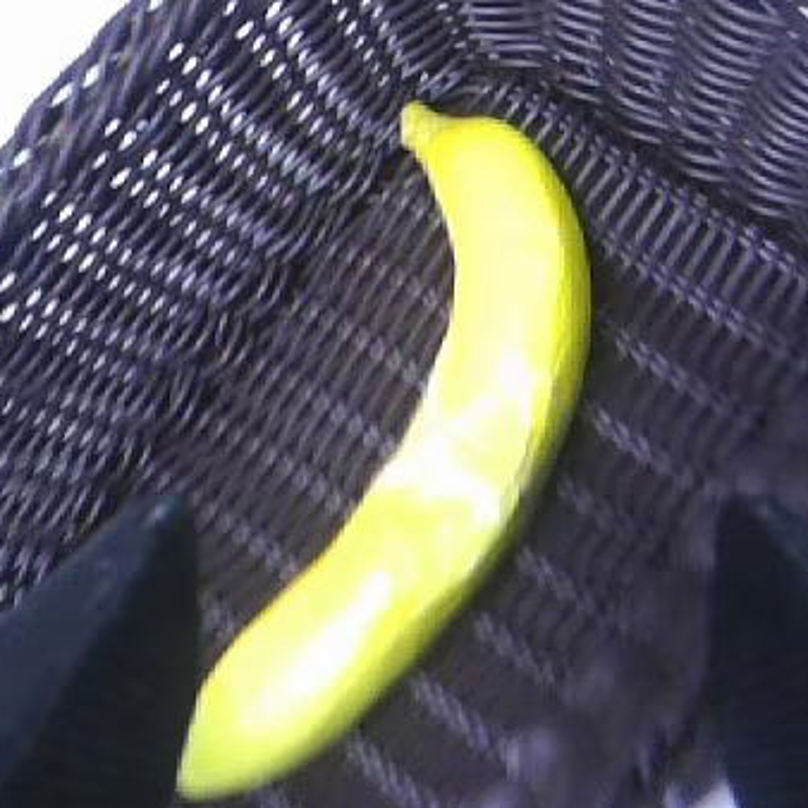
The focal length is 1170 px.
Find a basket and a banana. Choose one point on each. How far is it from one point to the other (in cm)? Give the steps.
Basket: pixel (782, 137), depth ≈ 27.7 cm
Banana: pixel (460, 424), depth ≈ 29.2 cm
Difference in the image plane ≈ 10.3 cm
Depth difference = 29.2 − 27.7 = 1.5 cm
Distance = √(difference in the image plane² + depth difference²) = √(10.3² + 1.5²) = 10.4 cm
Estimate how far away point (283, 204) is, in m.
0.321
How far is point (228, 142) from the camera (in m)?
0.297
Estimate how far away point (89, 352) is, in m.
0.300
